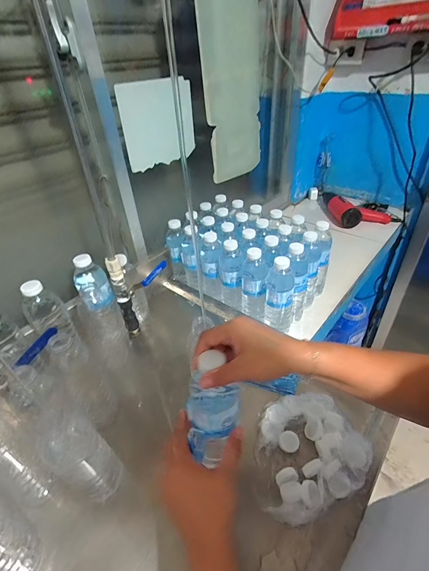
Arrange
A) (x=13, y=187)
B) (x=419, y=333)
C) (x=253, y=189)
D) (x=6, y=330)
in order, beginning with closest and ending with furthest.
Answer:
(x=6, y=330)
(x=13, y=187)
(x=253, y=189)
(x=419, y=333)

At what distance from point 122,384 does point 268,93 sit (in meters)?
1.097

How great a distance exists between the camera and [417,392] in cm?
34.6

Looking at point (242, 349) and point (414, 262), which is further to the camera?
point (414, 262)

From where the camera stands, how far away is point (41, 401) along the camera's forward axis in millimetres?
392

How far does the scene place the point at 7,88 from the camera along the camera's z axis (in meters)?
0.673

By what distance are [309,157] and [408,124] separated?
0.351 meters

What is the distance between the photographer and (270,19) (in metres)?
0.936

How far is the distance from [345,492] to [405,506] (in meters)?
0.166

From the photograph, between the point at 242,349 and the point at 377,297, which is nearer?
the point at 242,349

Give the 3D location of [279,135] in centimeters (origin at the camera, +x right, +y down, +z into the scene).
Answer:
(25.0, -57.8, 116.3)

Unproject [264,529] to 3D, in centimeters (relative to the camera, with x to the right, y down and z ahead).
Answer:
(7.1, 34.5, 42.0)

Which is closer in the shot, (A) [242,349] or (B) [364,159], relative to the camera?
(A) [242,349]

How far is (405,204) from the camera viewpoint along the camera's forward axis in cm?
113.1

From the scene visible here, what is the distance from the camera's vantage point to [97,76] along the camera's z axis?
55.0 centimetres

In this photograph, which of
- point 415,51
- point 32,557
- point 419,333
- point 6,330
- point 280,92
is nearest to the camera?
point 32,557

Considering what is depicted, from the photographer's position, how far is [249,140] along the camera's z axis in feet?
3.098

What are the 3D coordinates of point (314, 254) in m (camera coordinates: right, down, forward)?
(0.231, -0.071, 0.690)

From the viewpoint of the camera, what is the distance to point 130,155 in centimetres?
66.8

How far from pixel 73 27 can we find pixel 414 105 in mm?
1027

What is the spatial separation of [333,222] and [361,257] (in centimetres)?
17.7

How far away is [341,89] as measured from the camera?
111.4cm

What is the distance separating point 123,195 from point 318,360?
557 millimetres
